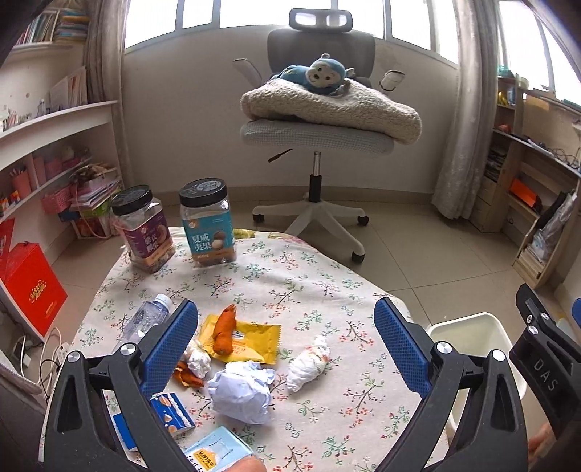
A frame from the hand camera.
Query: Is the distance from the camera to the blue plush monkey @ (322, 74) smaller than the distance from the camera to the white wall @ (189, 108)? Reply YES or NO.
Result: YES.
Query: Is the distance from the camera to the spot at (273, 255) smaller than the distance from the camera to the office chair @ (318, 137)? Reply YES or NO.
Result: YES.
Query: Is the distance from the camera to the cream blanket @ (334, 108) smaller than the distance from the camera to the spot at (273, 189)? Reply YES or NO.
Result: YES.
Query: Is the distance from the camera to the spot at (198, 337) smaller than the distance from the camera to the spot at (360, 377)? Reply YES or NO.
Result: NO.
